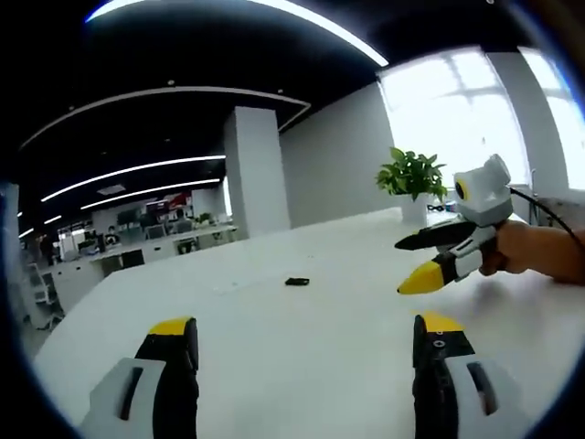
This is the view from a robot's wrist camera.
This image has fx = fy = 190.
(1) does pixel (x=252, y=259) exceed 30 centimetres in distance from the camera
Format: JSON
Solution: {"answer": true}
